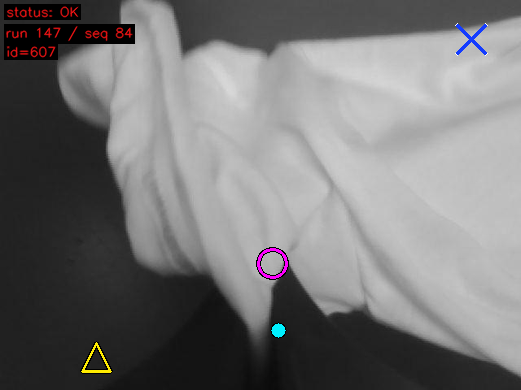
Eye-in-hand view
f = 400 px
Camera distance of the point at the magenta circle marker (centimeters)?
10.6 centimetres.
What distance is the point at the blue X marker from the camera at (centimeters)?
21.1 centimetres.
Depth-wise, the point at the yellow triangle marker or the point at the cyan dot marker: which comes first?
The point at the cyan dot marker.
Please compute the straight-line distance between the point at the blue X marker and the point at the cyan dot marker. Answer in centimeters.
19.9 centimetres.
